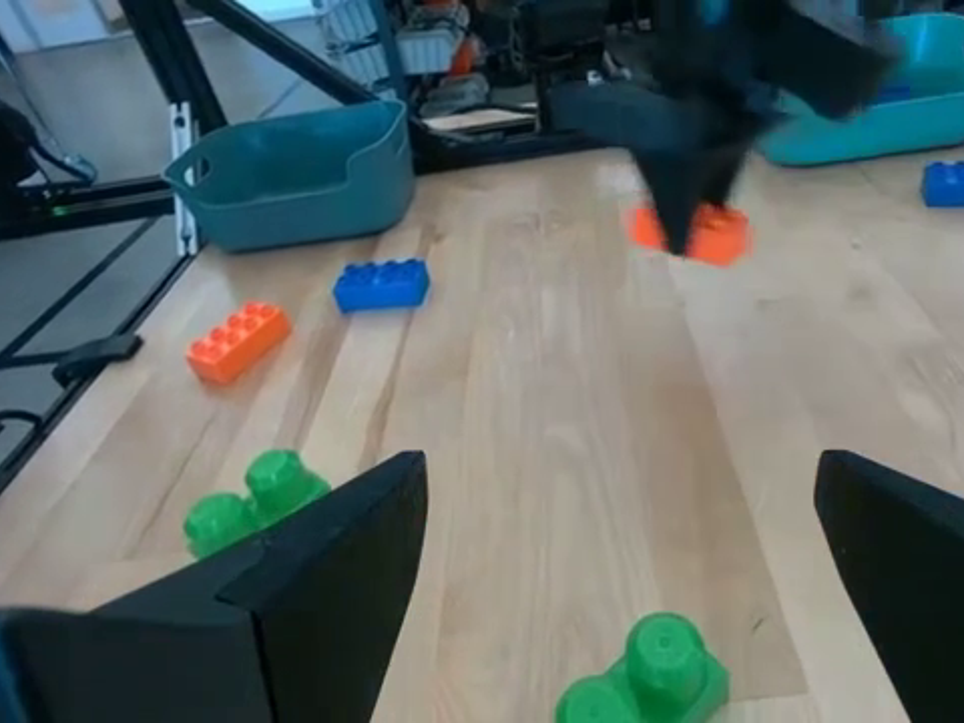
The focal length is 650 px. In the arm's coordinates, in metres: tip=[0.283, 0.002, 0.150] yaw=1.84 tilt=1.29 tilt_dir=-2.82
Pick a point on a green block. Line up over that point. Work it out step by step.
Green block: pixel (665, 683)
Going straight down, the gripper lands: below the image
Error right in the image ≈ 0.003 m
Error up in the image ≈ 0.027 m
Image right, in the arm's axes = (cos(yaw), sin(yaw)) = (cos(1.84), sin(1.84)) = (-0.266, 0.964)
Image up, in the arm's axes = (-sin(yaw), cos(yaw)) = (-0.964, -0.266)
Move = error right · image right + error up · image up = 0.003 · (-0.266, 0.964) + 0.027 · (-0.964, -0.266) = (-0.027, -0.004) m
New position = tip + move = (0.283, 0.002) + (-0.027, -0.004) = (0.256, -0.002) m
Length of the move = √((-0.027)² + (-0.004)²) = 0.027 m
Lined up already (within 0.02 m)? 0.027 ≥ 0.02, so no
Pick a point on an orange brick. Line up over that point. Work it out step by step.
Orange brick: pixel (256, 330)
Going straight down, the gripper lands: below the image
Error right in the image ≈ -0.237 m
Error up in the image ≈ 0.283 m
Image right, in the arm's axes = (cos(yaw), sin(yaw)) = (cos(1.84), sin(1.84)) = (-0.266, 0.964)
Image up, in the arm's axes = (-sin(yaw), cos(yaw)) = (-0.964, -0.266)
Move = error right · image right + error up · image up = -0.237 · (-0.266, 0.964) + 0.283 · (-0.964, -0.266) = (-0.210, -0.304) m
New position = tip + move = (0.283, 0.002) + (-0.210, -0.304) = (0.073, -0.302) m
Length of the move = √((-0.210)² + (-0.304)²) = 0.369 m
Lined up already (within 0.02 m)? 0.369 ≥ 0.02, so no
